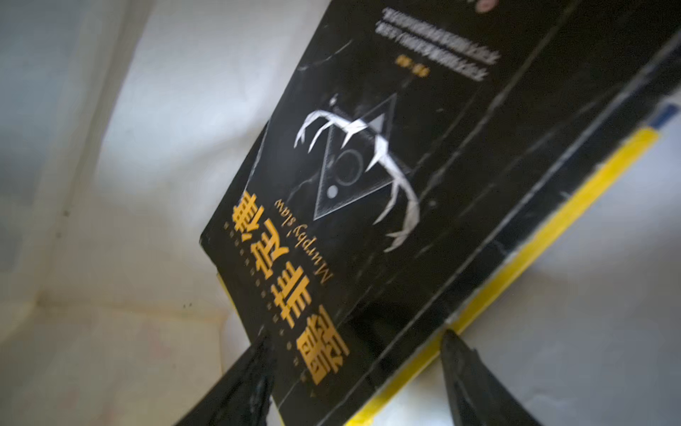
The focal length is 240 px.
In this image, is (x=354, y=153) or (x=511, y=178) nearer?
(x=511, y=178)

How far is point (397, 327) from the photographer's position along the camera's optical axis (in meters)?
0.10

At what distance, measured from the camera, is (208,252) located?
6.98 inches

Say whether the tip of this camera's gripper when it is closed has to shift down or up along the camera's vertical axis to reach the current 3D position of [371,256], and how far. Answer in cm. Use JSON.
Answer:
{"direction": "up", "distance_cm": 3.1}

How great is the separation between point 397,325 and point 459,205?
51mm

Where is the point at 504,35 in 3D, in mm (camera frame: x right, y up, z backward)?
(54, 57, -84)

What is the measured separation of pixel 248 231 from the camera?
154 mm

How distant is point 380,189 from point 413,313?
0.163 ft

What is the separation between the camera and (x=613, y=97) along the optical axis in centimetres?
6.8

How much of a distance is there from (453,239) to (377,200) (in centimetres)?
3.5

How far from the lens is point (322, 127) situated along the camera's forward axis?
128 millimetres

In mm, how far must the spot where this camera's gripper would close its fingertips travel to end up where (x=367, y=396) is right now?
25

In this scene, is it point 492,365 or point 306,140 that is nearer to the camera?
point 492,365

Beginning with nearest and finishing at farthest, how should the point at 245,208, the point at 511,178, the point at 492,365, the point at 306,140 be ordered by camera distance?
the point at 511,178 → the point at 492,365 → the point at 306,140 → the point at 245,208

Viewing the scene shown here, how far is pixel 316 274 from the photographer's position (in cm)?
12.1

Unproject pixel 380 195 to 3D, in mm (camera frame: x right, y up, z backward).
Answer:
(13, 5, -107)

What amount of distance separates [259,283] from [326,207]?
0.212 ft

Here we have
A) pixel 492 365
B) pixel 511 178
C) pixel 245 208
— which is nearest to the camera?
pixel 511 178

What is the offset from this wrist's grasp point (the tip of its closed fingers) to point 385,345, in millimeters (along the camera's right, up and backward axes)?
(14, -2, -3)

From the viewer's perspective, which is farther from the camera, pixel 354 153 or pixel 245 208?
pixel 245 208

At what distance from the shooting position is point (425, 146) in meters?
0.10

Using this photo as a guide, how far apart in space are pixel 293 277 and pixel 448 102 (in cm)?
10.7

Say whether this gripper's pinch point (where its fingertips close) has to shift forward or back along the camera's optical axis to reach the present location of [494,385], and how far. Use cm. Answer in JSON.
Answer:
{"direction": "back", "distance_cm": 2.9}

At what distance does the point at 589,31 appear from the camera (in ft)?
0.23

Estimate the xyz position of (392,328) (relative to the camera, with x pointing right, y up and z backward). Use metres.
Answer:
(0.017, -0.046, -0.098)

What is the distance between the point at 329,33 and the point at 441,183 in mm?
101

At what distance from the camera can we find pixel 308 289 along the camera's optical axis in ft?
0.40
